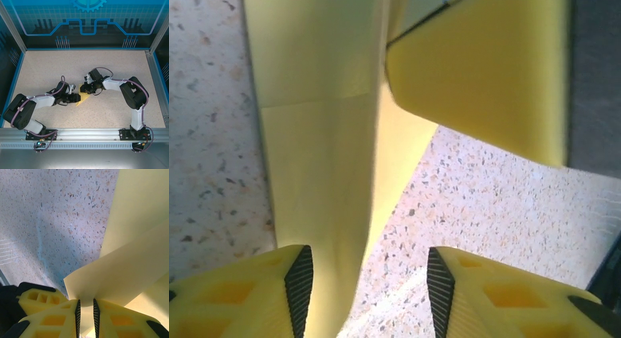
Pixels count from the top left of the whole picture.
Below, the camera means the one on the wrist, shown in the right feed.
Q1. How far ahead, along the approach direction, is the paper at column 319, row 75 from the gripper fingers? Give it in cm. No need to be exact. Return JSON.
A1. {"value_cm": 4}

Q2. You're trying to reach the paper at column 319, row 75. Move left or right? Return JSON.
A2. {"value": "left"}

Q3. Up-down offset from the TCP line to the paper at column 319, row 75, per the wrist camera? Give it in cm. No need to be exact. Return JSON. Count down as positive.
A3. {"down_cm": -5}

